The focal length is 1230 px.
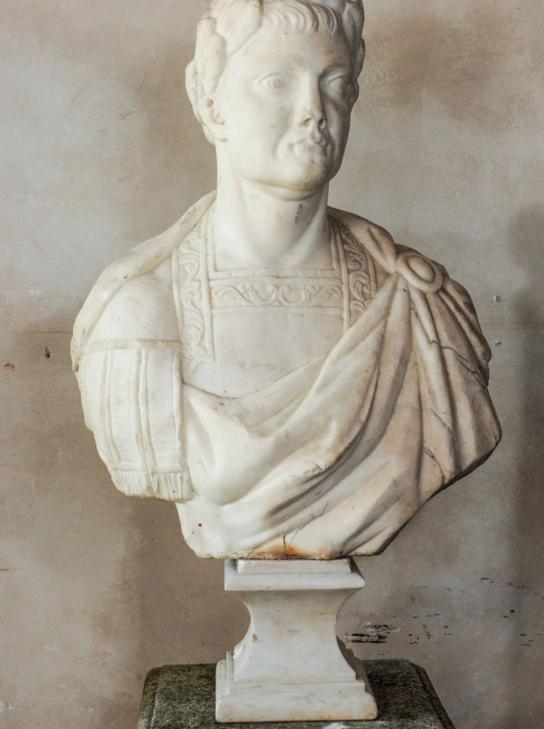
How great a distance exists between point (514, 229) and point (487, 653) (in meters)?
1.23

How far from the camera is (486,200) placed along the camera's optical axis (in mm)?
3482

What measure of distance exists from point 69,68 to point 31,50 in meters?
0.11

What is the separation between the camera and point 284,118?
7.87 feet

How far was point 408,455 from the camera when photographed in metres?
2.50

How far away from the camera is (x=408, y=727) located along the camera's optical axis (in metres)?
2.55

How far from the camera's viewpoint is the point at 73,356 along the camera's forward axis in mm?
2679

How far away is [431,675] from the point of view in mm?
3555

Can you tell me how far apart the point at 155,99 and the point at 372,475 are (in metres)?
1.41

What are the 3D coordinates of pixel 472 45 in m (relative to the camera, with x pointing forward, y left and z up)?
(3.44, -0.56, 0.90)

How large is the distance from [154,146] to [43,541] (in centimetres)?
114

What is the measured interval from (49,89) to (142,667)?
1.63 metres

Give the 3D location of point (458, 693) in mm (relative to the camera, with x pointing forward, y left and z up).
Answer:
(3560, -540, -953)

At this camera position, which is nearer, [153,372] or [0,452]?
[153,372]

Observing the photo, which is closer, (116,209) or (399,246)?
(399,246)

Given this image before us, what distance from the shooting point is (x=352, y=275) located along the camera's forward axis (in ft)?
8.46

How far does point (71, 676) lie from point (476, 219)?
1723 millimetres

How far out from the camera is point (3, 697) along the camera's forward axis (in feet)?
11.3

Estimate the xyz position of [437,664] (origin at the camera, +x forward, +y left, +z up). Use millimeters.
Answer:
(3558, -481, -869)

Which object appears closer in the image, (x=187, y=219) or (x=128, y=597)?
(x=187, y=219)

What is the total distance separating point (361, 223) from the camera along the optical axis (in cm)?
272
